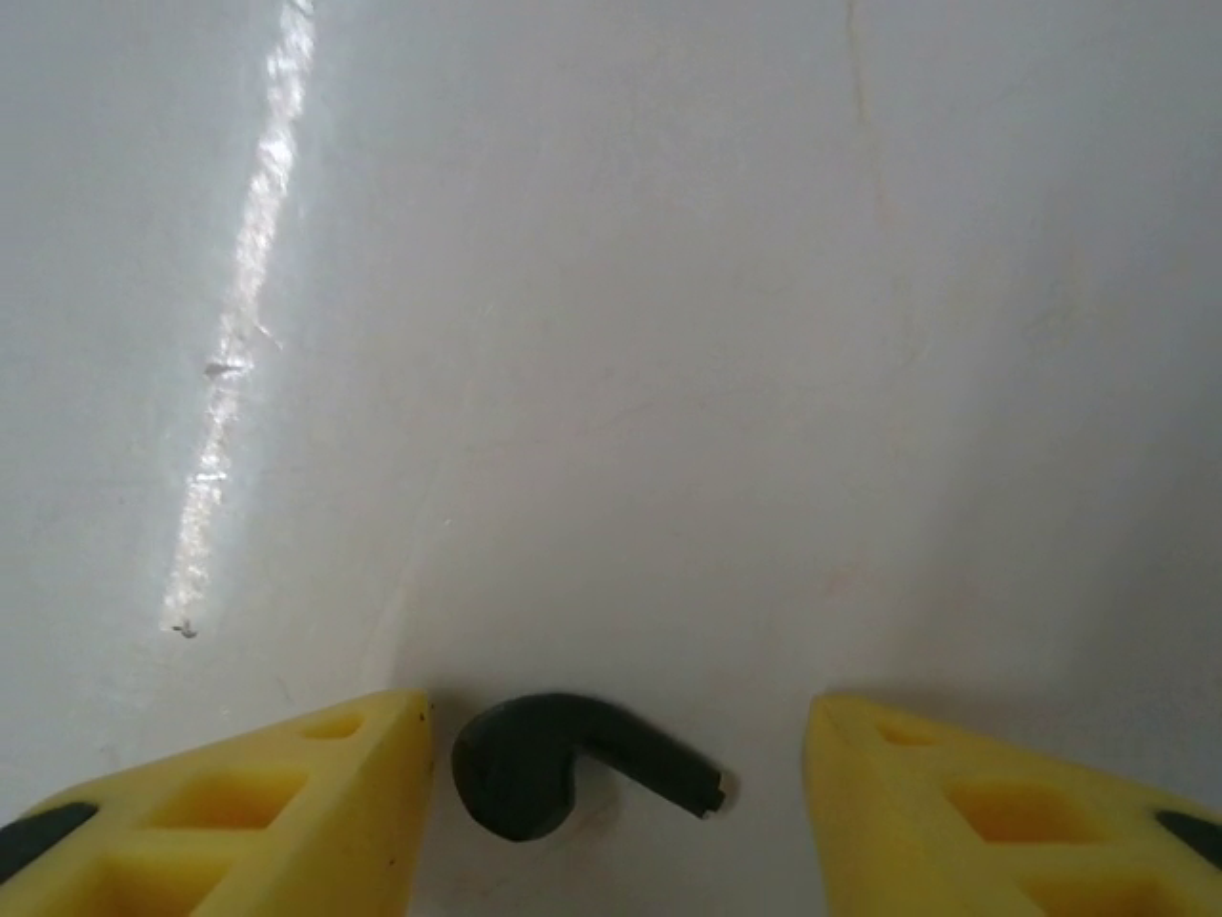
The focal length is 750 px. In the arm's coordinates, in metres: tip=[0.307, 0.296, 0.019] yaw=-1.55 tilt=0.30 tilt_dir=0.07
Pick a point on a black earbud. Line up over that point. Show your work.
Black earbud: pixel (516, 753)
Spot straight below the gripper: (617, 727)
Error right in the image ~ -0.012 m
Error up in the image ~ -0.002 m
Image right, in the arm's axes = (cos(yaw), sin(yaw)) = (cos(-1.55), sin(-1.55)) = (0.021, -1.000)
Image up, in the arm's axes = (-sin(yaw), cos(yaw)) = (1.000, 0.021)
Move = error right * image right + error up * image up = -0.012 * (0.021, -1.000) + (-0.002) * (1.000, 0.021) = (-0.002, 0.012) m
Goal = tip + move = (0.307, 0.296) + (-0.002, 0.012) = (0.305, 0.308) m
Distance to move = sqrt((-0.002)**2 + 0.012**2) = 0.012 m
Lined up before the move (within 0.02 m)? 0.012 < 0.02, so yes
